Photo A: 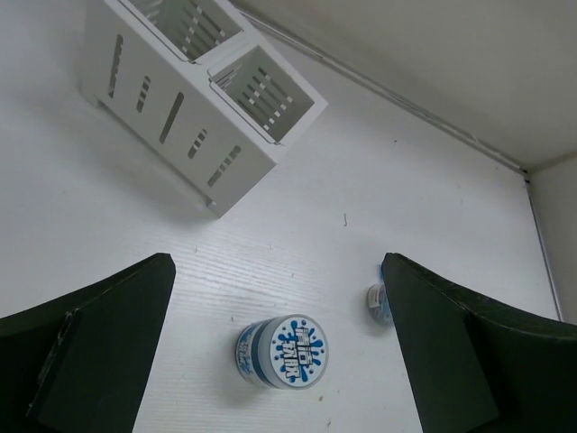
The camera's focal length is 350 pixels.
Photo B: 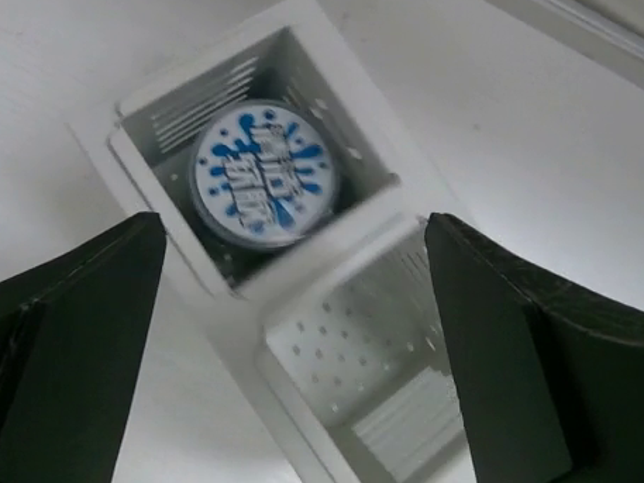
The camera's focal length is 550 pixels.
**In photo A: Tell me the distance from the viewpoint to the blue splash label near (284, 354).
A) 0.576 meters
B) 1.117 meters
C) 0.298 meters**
C

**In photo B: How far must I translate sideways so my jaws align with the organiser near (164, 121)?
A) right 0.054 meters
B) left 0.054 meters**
B

